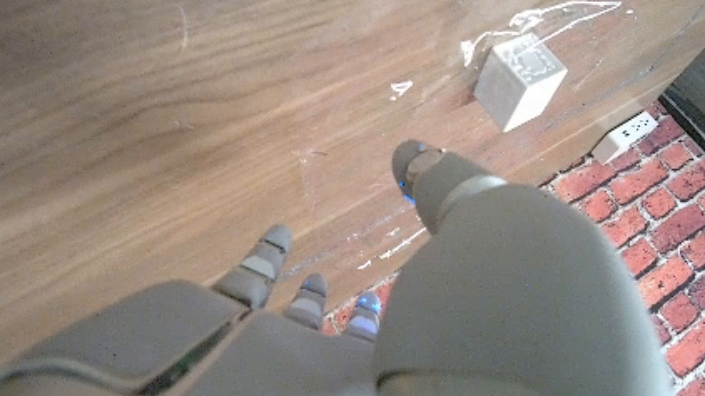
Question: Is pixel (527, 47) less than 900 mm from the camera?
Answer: Yes

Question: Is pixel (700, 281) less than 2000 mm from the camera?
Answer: Yes

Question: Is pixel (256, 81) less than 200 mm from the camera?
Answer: No

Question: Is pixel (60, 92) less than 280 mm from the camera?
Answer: Yes

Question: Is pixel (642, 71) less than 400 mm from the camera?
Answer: No

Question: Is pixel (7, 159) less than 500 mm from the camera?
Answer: Yes

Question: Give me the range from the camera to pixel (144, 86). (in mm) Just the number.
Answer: 213

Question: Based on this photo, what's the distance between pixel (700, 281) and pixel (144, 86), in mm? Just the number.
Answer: 1072

